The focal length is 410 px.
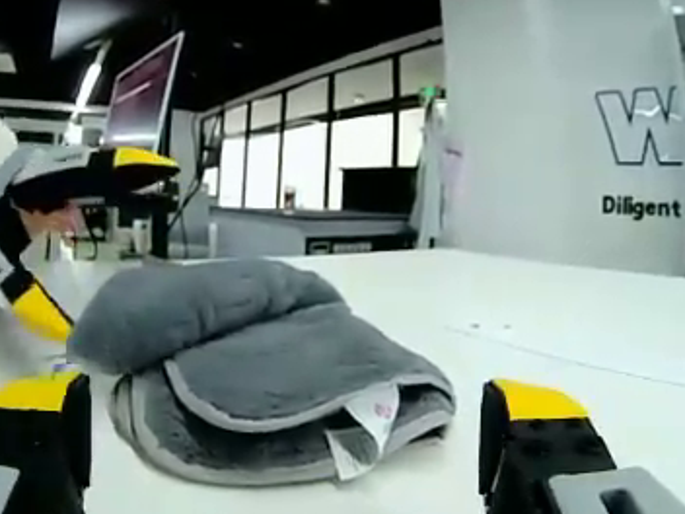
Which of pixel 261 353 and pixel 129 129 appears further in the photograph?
pixel 129 129

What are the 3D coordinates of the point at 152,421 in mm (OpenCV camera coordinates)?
(-85, 81, 170)

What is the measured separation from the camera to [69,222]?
27.2 centimetres

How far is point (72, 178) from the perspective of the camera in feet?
0.806

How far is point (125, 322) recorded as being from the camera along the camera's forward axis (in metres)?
0.194

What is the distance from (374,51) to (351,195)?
1.591 metres

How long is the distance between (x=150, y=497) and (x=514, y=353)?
0.980 ft

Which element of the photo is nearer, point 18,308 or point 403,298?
point 18,308

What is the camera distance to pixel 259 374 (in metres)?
0.201

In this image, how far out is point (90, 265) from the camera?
54.9 cm

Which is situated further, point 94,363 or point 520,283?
point 520,283

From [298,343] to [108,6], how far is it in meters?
0.757

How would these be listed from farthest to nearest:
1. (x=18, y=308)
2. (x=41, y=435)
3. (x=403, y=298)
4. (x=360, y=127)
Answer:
(x=360, y=127) > (x=403, y=298) > (x=18, y=308) > (x=41, y=435)

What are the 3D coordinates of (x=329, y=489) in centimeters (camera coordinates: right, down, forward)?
(-0.2, 10.1, 15.9)

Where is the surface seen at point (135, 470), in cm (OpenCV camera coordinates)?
(-8.5, 9.8, 14.8)

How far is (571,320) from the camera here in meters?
0.430

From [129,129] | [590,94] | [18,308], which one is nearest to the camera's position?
[18,308]

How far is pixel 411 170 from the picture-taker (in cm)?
379.3

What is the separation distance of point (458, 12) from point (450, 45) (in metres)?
0.267

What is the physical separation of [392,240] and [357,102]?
7.617 ft

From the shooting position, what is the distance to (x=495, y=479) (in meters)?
0.085

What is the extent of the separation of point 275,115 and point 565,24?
404.1 cm

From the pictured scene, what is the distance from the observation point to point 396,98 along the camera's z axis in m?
4.003
